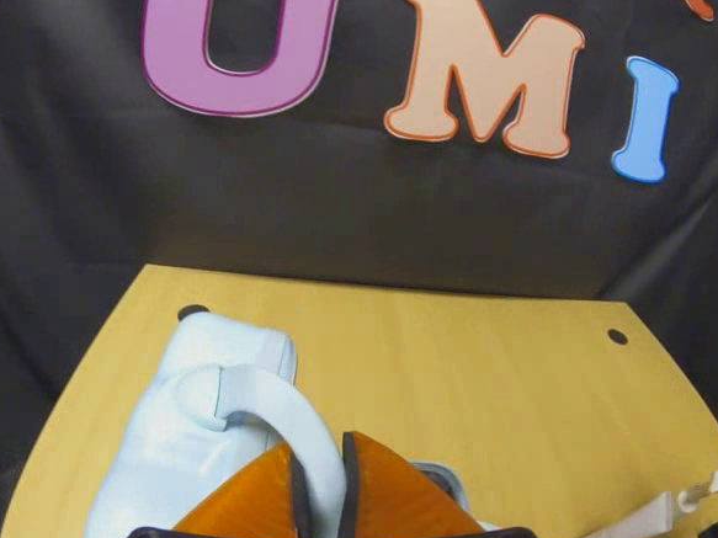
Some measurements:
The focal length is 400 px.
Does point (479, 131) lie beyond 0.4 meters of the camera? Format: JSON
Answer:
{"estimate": true}
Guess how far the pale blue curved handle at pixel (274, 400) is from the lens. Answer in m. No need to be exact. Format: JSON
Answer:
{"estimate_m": 0.13}
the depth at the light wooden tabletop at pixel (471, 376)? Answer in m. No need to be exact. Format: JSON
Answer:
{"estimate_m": 0.57}
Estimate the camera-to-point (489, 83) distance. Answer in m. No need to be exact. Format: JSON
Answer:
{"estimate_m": 0.51}
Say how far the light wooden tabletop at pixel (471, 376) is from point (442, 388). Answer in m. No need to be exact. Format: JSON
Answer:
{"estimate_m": 0.06}
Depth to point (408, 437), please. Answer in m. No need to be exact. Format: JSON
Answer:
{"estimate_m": 0.46}
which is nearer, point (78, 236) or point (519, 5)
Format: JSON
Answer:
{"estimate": "point (519, 5)"}
